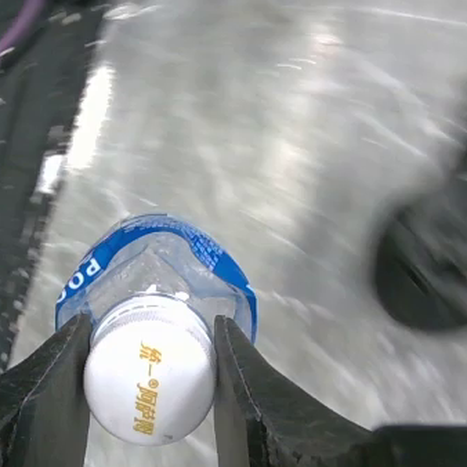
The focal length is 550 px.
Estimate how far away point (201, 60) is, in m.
0.378
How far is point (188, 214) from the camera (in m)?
0.383
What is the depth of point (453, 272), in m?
0.222
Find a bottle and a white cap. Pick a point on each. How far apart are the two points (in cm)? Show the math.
Bottle: at (166, 323), depth ≈ 11.9 cm
White cap: at (151, 376), depth ≈ 11.8 cm
Difference in the image plane ≈ 1.2 cm
Depth difference = 11.9 - 11.8 = 0.1 cm
Distance = √(difference in the image plane² + depth difference²) = √(1.2² + 0.1²) = 1.2 cm
